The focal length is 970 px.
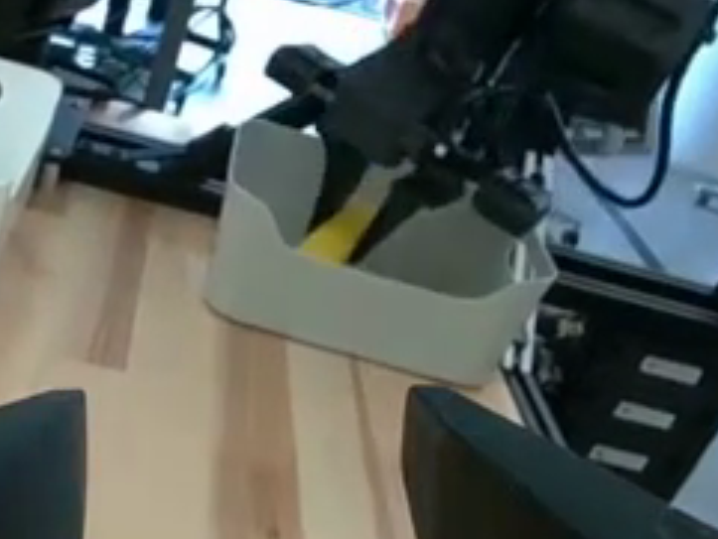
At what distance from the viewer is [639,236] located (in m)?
3.675

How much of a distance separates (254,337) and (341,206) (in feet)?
0.309

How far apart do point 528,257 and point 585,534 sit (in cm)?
56.0

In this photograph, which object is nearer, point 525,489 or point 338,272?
point 525,489

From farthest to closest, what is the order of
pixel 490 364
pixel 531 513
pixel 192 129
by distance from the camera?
pixel 192 129 → pixel 490 364 → pixel 531 513

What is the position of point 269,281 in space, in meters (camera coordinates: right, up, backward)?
(-0.053, -0.007, -0.561)

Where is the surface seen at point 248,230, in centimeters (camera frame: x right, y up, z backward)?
(-6.4, 2.2, -55.0)

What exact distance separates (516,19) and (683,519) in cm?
48.6

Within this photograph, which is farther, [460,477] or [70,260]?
[70,260]

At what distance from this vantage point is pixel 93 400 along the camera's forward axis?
0.461m

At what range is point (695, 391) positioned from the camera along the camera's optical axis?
2.643 ft

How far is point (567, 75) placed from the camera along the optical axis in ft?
1.783

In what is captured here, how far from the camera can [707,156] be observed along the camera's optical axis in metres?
4.243

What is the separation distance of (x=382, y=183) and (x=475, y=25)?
10.6 cm

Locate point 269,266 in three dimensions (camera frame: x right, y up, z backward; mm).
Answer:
(-53, 2, -557)

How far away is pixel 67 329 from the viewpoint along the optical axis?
1.657ft

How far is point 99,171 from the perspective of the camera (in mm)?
667

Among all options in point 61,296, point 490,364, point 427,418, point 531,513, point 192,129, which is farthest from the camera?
point 192,129

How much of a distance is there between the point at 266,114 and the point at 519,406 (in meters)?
0.246

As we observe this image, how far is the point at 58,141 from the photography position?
64.9 cm

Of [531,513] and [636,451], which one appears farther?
[636,451]

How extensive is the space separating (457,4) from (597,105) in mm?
92

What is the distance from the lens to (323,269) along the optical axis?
0.559 meters
